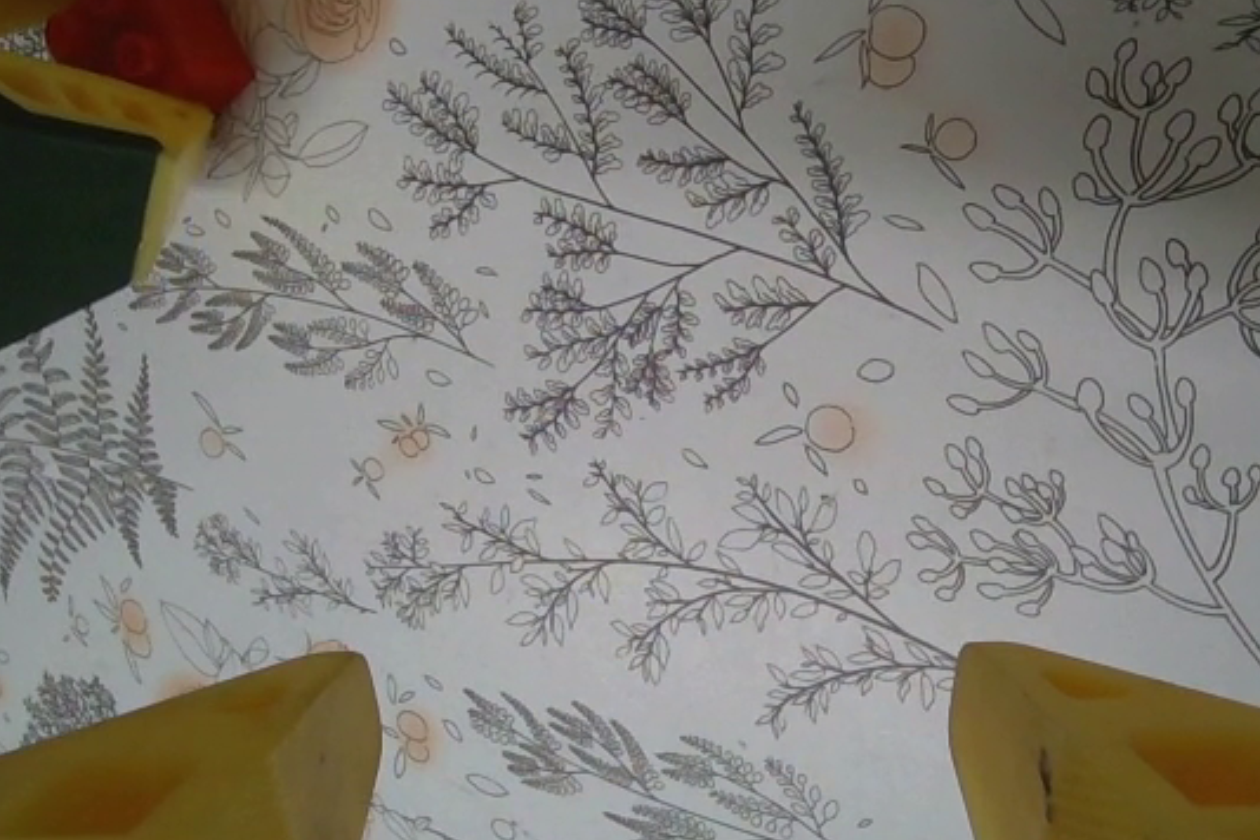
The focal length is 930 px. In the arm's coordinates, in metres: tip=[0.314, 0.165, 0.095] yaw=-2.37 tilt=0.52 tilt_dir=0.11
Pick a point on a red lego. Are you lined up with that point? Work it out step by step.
Red lego: at (152, 27)
Where the gripper would land: (848, 479)
Gap right in the image ≈ -0.143 m
Gap up in the image ≈ 0.091 m
Image right, in the arm's axes = (cos(yaw), sin(yaw)) = (cos(-2.37), sin(-2.37)) = (-0.717, -0.697)
Image up, in the arm's axes = (-sin(yaw), cos(yaw)) = (0.697, -0.717)
Move = gap right × image right + gap up × image up = -0.143 × (-0.717, -0.697) + 0.091 × (0.697, -0.717) = (0.166, 0.034) m
New position = tip + move = (0.314, 0.165) + (0.166, 0.034) = (0.480, 0.199) m
Distance to move = √(0.166² + 0.034²) = 0.169 m
Lined up (within 0.02 m)? 0.169 ≥ 0.02, so no
